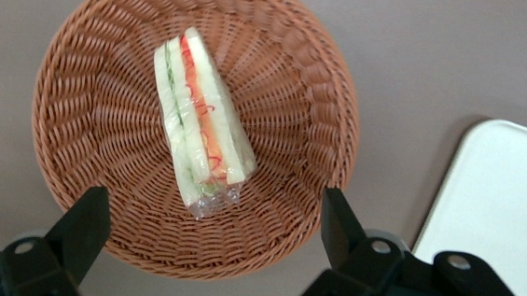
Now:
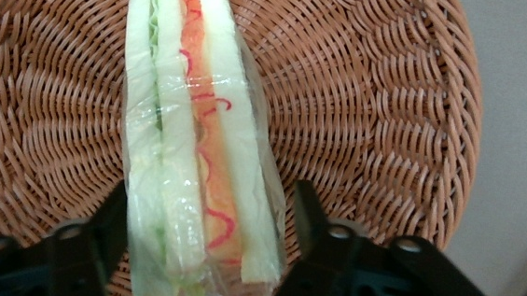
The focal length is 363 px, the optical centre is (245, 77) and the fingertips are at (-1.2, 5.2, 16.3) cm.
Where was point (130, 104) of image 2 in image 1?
[165, 115]
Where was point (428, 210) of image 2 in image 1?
[337, 151]
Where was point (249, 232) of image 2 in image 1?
[227, 161]
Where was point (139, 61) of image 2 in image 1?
[165, 93]
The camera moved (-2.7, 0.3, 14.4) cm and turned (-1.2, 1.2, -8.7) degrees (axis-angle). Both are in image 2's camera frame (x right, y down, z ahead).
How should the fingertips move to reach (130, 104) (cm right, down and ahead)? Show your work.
Same point in image 1: (165, 115)
Lens distortion: small
With the camera's turn undone = (165, 115) rotated by (1.2, -1.2, 8.7) degrees = (153, 94)
Shift in x = 153 − 130 = 23 px
Pixels from centre = 153 − 245 = -92 px
Depth = (focal length × move right − pixels from centre × move ahead) ÷ shift = (363 × (-2.7) − (-92) × 14.4) ÷ 23 = (-980.1 − (-1324.8)) ÷ 23 = 344.7 ÷ 23 = 15.0 cm
Right of the camera = (x − centre x) × depth ÷ focal length = (130 − 245) × 15.0 ÷ 363 = -4.8 cm
Down from the camera = (y − centre y) × depth ÷ focal length = (104 − 77) × 15.0 ÷ 363 = 1.1 cm
From the fingertips = (right, down, depth) − fingertips = (-4.8, 1.1, 15.0) − (-1.2, 5.2, 16.3) = (-3.6, -4.1, -1.3) cm
Between the fingers? no
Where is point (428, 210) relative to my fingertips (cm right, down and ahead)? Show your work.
Same point in image 1: (337, 151)
Lens distortion: small
With the camera's turn undone = (337, 151) rotated by (1.2, -1.2, 8.7) degrees = (317, 155)
Shift in x = 317 − 428 = -111 px
Pixels from centre = 317 − 245 = 72 px
Depth = (focal length × move right − pixels from centre × move ahead) ÷ shift = (363 × (-2.7) − 72 × 14.4) ÷ (-111) = (-980.1 − 1036.8) ÷ (-111) = -2016.9 ÷ (-111) = 18.2 cm
Right of the camera = (x − centre x) × depth ÷ focal length = (428 − 245) × 18.2 ÷ 363 = 9.2 cm
Down from the camera = (y − centre y) × depth ÷ focal length = (210 − 77) × 18.2 ÷ 363 = 6.7 cm
From the fingertips = (right, down, depth) − fingertips = (9.2, 6.7, 18.2) − (-1.2, 5.2, 16.3) = (10.4, 1.5, 1.9) cm
Between the fingers? no
